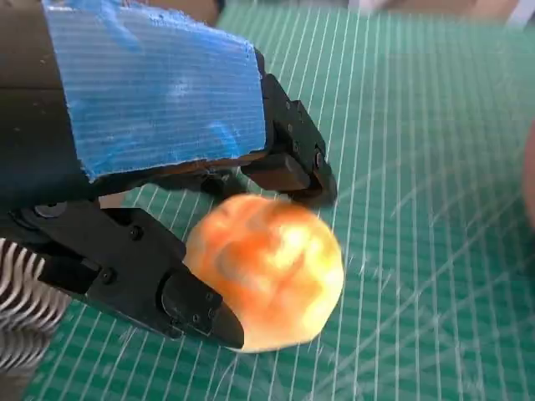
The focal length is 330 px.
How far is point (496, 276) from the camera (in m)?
0.180
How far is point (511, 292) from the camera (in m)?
0.175
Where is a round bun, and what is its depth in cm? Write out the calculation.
Pixel: (262, 251)
Opposite edges: (228, 198), (313, 337)
Apparent size = sqrt((313 - 228)**2 + (337 - 198)**2) = 163 px
Real size ~ 7.6 cm
Distance from the camera = focal length * real size / apparent size = 330 * 7.6 / 163 = 15.4 cm
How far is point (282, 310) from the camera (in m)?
0.133
